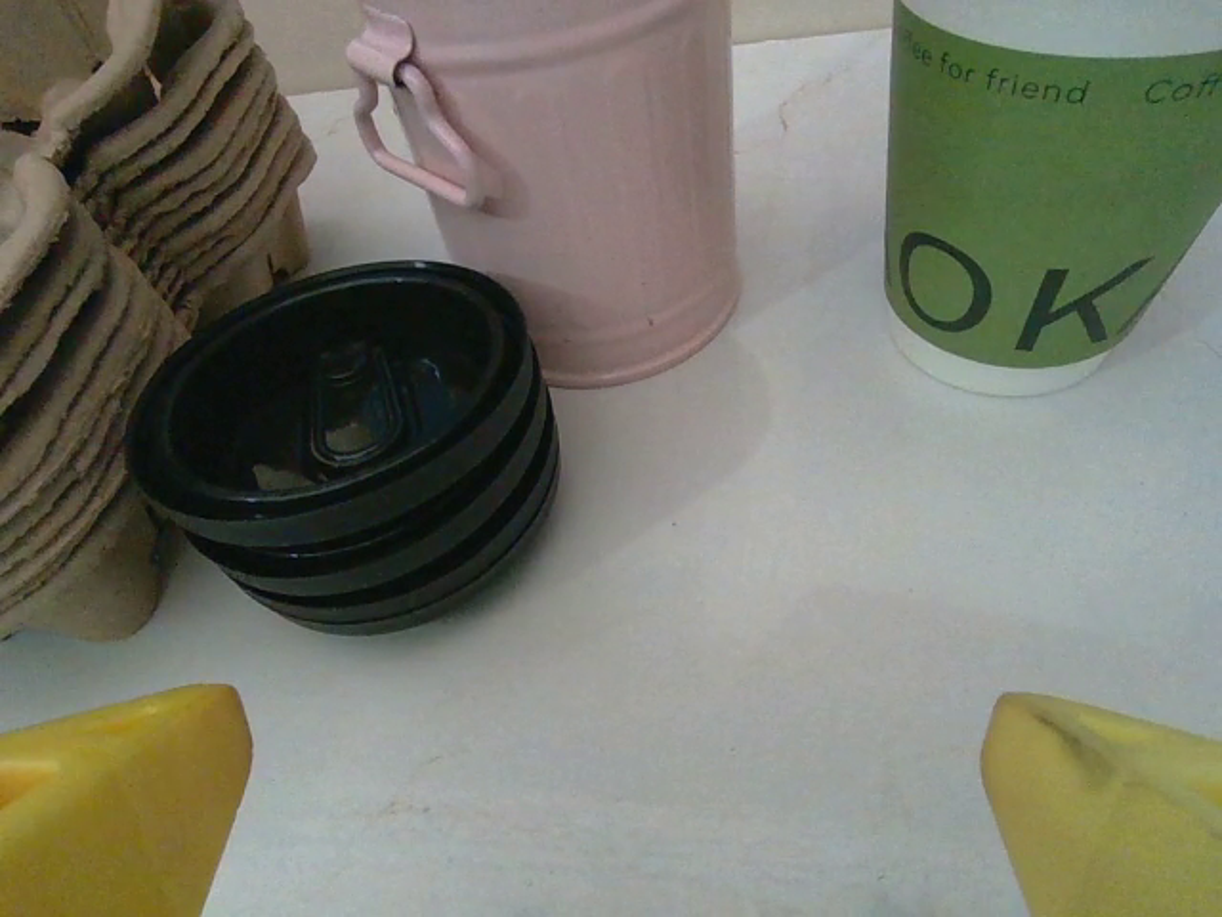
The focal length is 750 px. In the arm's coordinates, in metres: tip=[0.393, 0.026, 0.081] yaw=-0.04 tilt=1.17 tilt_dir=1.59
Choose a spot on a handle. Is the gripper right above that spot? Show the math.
Handle: at (379, 56)
Where the gripper would land: (667, 857)
Offset right in the picture ≈ -0.047 m
Offset up in the picture ≈ 0.131 m
Picture right, in the arm's axes = (cos(yaw), sin(yaw)) = (cos(-0.04), sin(-0.04)) = (0.999, -0.040)
Picture up, in the arm's axes = (-sin(yaw), cos(yaw)) = (0.040, 0.999)
Move = offset right * picture right + offset up * picture up = -0.047 * (0.999, -0.040) + 0.131 * (0.040, 0.999) = (-0.042, 0.133) m
New position = tip + move = (0.393, 0.026) + (-0.042, 0.133) = (0.351, 0.159) m
Distance to move = sqrt((-0.042)^2 + 0.133^2) = 0.139 m
Lined up (within 0.02 m)? 0.139 >= 0.02, so no
